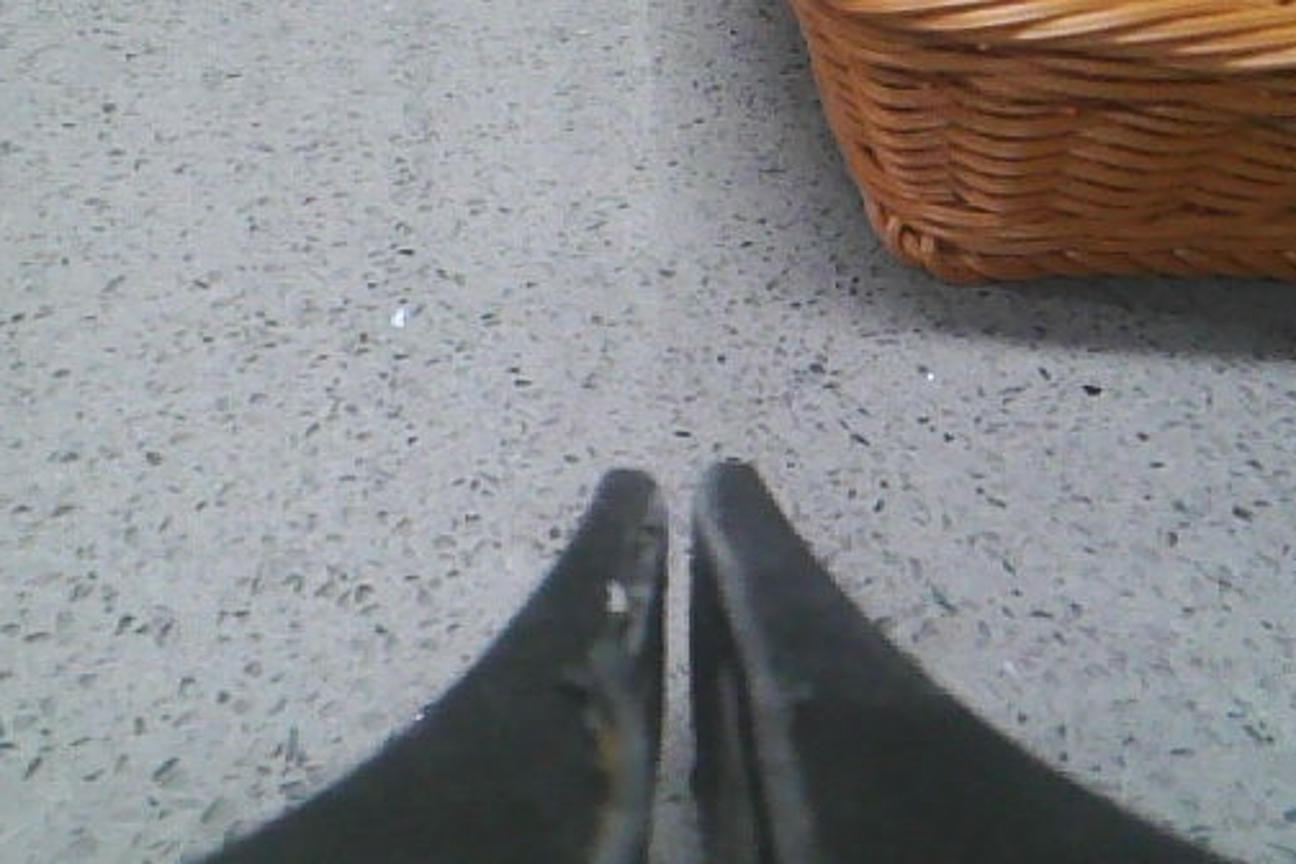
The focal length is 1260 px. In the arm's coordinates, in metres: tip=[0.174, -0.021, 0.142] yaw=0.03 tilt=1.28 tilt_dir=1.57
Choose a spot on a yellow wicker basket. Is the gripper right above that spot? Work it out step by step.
Yellow wicker basket: at (1135, 70)
Going straight down, the gripper lands at: (631, 824)
Error right in the picture: about 0.060 m
Error up in the picture: about 0.081 m
Picture right, in the arm's axes = (cos(yaw), sin(yaw)) = (cos(0.03), sin(0.03)) = (1.000, 0.030)
Picture up, in the arm's axes = (-sin(yaw), cos(yaw)) = (-0.030, 1.000)
Move = error right * picture right + error up * picture up = 0.060 * (1.000, 0.030) + 0.081 * (-0.030, 1.000) = (0.058, 0.083) m
Goal = tip + move = (0.174, -0.021) + (0.058, 0.083) = (0.232, 0.062) m
Distance to move = sqrt(0.058^2 + 0.083^2) = 0.101 m
Lined up (within 0.02 m)? 0.101 >= 0.02, so no
